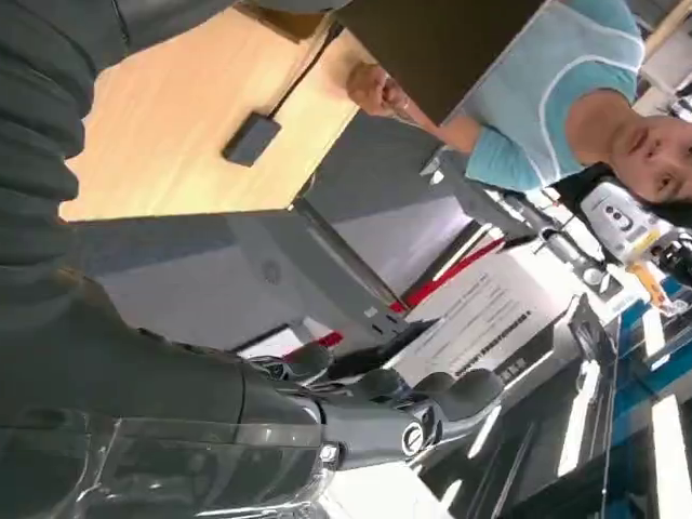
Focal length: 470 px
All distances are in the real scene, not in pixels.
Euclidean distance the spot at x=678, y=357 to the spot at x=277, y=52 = 4.8 m
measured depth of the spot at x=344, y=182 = 3.0 m
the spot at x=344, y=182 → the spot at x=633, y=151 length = 2.3 m
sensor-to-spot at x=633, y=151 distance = 0.8 m
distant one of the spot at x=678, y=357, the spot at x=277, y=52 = The spot at x=678, y=357
